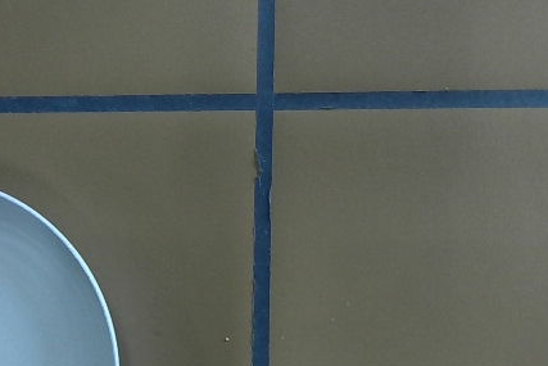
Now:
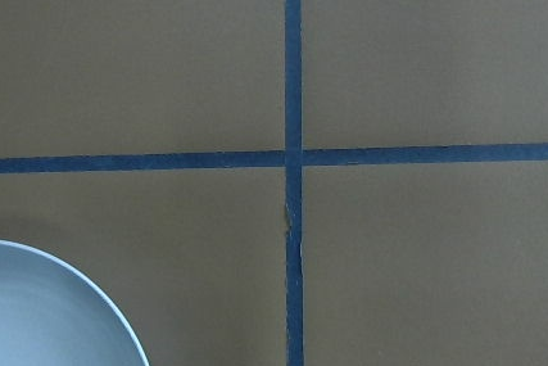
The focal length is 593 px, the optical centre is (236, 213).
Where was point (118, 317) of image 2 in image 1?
[78, 261]
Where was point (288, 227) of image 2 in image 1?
[257, 174]
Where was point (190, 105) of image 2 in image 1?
[159, 45]
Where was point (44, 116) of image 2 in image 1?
[7, 53]
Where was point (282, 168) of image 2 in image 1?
[253, 112]
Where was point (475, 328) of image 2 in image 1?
[446, 280]
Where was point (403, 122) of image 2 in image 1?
[379, 66]
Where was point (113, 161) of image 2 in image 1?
[78, 101]
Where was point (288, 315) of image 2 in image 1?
[254, 264]
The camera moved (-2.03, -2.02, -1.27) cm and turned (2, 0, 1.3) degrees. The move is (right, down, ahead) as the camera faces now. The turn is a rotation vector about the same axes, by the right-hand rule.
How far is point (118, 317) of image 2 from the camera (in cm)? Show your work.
Same point in image 1: (78, 261)
Lens distortion: small
Corrected for the turn = (78, 261) rotated by (-2, 0, -1.3) degrees = (79, 285)
Shift in x = 79 - 118 = -39 px
Pixels from centre = 79 - 236 = -157 px
Depth = (focal length * move right - pixels from centre * move ahead) / shift = (593 * (-2.03) - (-157) * (-1.27)) / (-39) = (-1203.79 - 199.39) / (-39) = -1403.18 / (-39) = 36.0 cm
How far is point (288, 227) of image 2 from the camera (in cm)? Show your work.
Same point in image 1: (257, 174)
Lens distortion: small
Corrected for the turn = (257, 174) rotated by (-2, 0, -1.3) degrees = (256, 194)
Shift in y = 194 - 227 = -33 px
Pixels from centre = 194 - 213 = -19 px
Depth = (focal length * move down - pixels from centre * move ahead) / shift = (593 * (-2.02) - (-19) * (-1.27)) / (-33) = (-1197.86 - 24.13) / (-33) = -1221.99 / (-33) = 37.0 cm
